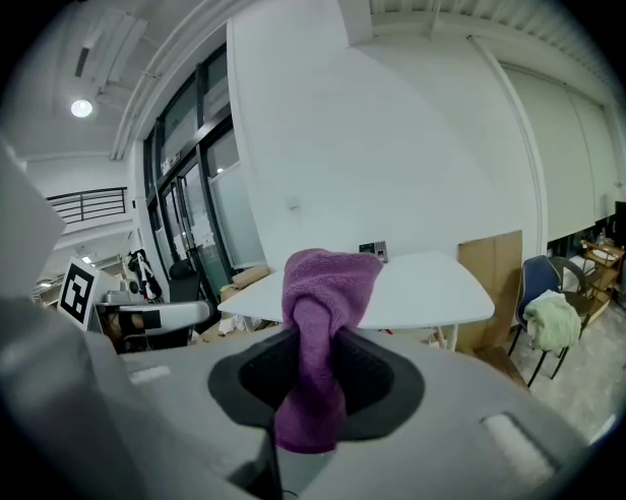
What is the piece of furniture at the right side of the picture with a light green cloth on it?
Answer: A blue chair
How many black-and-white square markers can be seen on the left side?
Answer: One
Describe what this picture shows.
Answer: A gripper holds a purple cloth in a white-walled room, with a white table behind it, tall glass doors to the left and a chair draped with a light green cloth to the right.
Camera distance of the cloth at 327,287? A rough figure will do.
Answer: Somewhere near 105 mm.
Which is farther out, point 228,262 or point 244,282?
Answer: Point 228,262 lies farther out.
Give the depth of point 323,121 relative to the camera. A rough figure will do.
Answer: Roughly 908 mm.
